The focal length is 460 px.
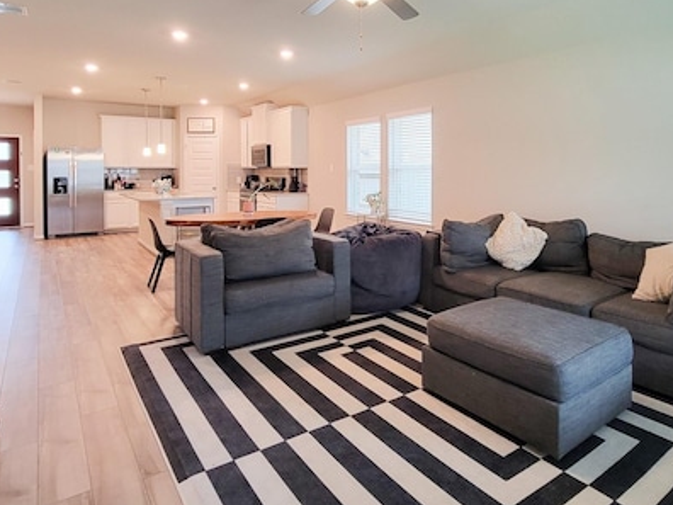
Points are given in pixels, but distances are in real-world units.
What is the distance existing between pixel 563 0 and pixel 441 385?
2859 millimetres

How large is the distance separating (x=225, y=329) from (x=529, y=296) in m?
2.18

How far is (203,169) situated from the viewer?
375 inches

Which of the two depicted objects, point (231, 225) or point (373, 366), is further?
point (231, 225)

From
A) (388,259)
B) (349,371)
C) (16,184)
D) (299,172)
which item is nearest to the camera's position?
(349,371)

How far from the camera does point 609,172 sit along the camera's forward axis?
356cm

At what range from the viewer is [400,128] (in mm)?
5866

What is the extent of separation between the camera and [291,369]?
10.4ft

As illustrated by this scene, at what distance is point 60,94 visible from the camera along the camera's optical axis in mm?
8279

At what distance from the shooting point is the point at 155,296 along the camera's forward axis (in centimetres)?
495

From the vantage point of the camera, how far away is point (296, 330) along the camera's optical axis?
3725 millimetres

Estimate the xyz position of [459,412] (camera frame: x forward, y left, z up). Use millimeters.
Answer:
(2552, -688, -854)

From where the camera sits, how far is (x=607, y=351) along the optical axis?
2208mm

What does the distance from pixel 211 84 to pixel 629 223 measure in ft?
19.5

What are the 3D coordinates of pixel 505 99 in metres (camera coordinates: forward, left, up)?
(4.35, -1.75, 1.58)

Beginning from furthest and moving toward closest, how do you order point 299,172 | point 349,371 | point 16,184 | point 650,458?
point 16,184
point 299,172
point 349,371
point 650,458

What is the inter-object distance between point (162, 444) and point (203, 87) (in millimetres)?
6036

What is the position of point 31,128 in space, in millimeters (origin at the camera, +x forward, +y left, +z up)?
(10019, 6255, 2659)

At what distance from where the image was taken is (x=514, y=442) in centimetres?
227

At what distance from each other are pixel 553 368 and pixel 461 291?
1727 millimetres

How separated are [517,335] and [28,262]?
6722 millimetres

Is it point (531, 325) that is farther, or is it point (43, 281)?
point (43, 281)
